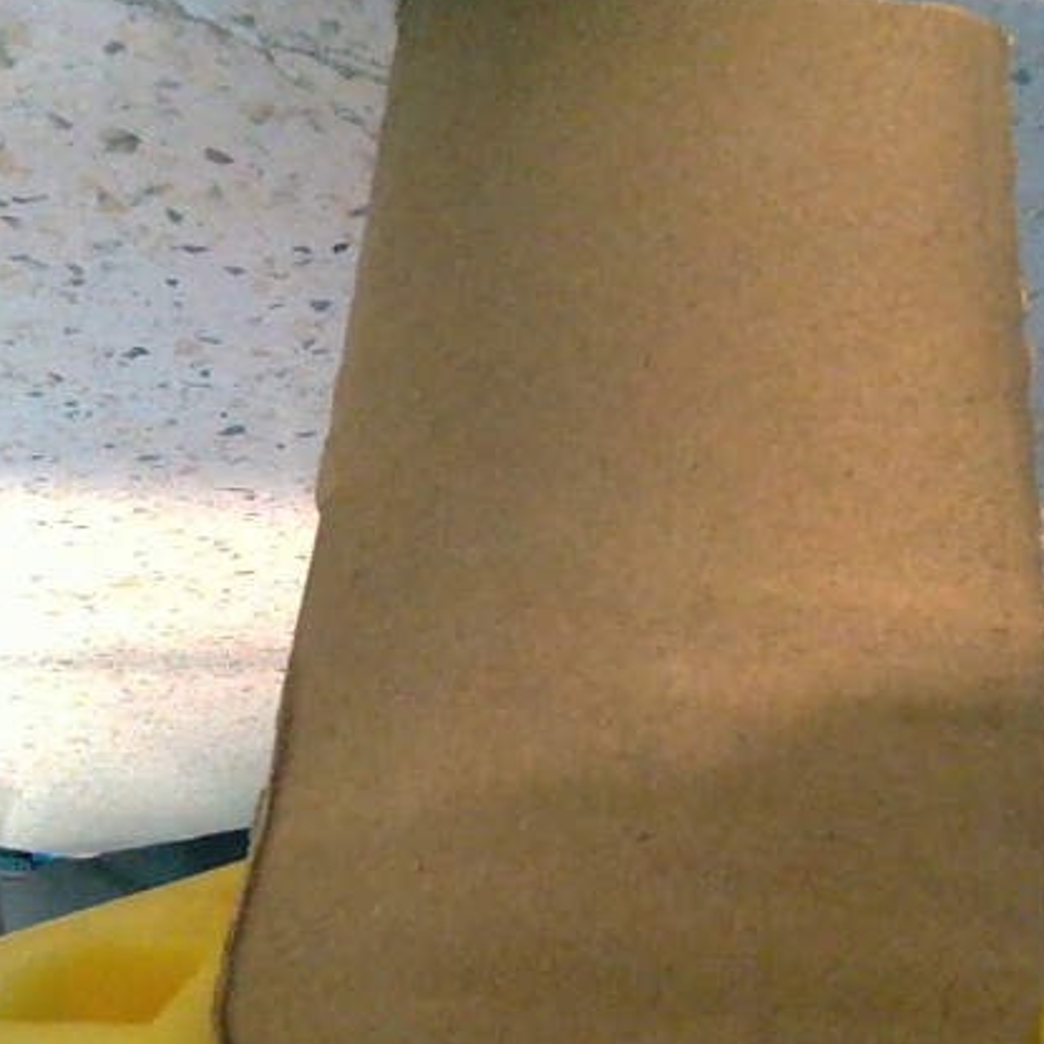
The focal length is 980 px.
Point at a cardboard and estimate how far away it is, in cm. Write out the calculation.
Location: (657, 831)
Edge pixels: (315, 557), (1040, 557)
Apparent span = 1040 - 315 = 725 px
Real span ≈ 5.5 cm
Depth = focal length · real span / apparent span = 980 · 5.5 / 725 = 7.4 cm
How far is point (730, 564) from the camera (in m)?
0.072
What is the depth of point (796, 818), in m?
0.068
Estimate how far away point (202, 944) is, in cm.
7.0
